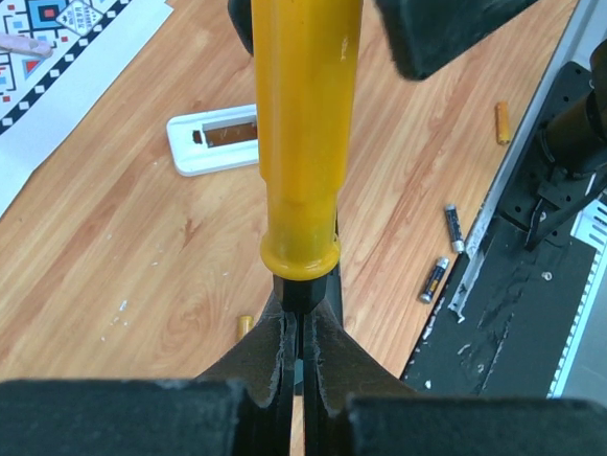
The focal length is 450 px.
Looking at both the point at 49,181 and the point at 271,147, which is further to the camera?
the point at 49,181

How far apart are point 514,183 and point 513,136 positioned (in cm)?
5.6

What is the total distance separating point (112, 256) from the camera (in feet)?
1.115

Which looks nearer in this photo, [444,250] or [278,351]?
[278,351]

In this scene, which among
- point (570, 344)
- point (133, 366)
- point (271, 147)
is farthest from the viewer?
point (570, 344)

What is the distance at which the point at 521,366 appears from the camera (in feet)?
1.221

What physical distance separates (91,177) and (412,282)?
273 mm

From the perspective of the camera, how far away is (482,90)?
17.75 inches

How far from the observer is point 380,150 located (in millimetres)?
410

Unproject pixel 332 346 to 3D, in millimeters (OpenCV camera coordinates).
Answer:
(6, 25, 94)

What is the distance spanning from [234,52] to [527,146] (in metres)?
0.288

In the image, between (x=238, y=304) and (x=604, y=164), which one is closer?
(x=238, y=304)

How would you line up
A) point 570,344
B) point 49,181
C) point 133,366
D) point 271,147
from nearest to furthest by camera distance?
1. point 271,147
2. point 133,366
3. point 49,181
4. point 570,344

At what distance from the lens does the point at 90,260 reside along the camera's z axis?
33.6 centimetres

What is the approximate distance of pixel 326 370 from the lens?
8.1cm

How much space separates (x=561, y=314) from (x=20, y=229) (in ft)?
1.466

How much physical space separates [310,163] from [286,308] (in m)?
0.045

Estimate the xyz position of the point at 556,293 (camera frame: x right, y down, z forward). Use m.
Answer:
(0.224, 0.058, 0.396)

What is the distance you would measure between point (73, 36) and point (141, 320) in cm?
24.6

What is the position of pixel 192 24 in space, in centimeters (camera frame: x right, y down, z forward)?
(-9.9, -18.1, 40.7)

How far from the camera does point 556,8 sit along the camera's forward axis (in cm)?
50.2

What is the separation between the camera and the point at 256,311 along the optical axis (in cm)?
35.0

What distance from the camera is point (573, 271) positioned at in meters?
0.406
